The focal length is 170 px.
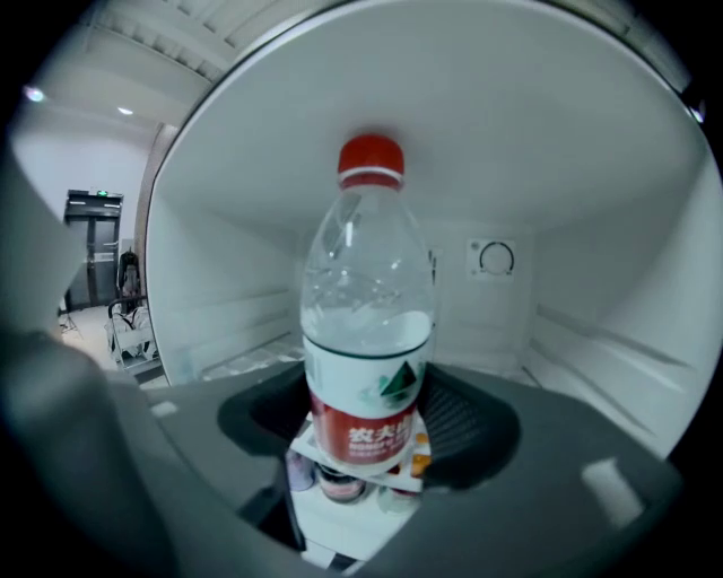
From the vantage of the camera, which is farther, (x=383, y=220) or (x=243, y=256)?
(x=243, y=256)

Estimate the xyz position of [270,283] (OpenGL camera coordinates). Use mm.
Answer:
(-150, 0, -255)

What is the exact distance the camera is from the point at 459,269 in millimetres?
203

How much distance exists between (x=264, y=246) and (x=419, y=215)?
0.738 feet

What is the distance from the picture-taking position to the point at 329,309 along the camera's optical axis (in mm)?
65

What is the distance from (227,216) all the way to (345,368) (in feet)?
0.741

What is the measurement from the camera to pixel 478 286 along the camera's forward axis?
0.641 feet

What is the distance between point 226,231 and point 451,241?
0.290 metres

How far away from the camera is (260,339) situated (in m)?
0.237

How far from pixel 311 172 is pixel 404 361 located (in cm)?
13.4

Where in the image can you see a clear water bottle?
[367,340]

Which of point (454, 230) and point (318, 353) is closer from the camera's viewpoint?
point (318, 353)

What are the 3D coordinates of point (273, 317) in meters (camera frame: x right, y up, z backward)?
(-0.151, -0.057, -0.264)

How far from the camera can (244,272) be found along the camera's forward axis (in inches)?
8.24

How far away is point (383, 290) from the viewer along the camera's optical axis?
63mm

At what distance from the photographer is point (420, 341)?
6.7 centimetres

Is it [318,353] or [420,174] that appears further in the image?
[420,174]

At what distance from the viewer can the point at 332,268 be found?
67mm
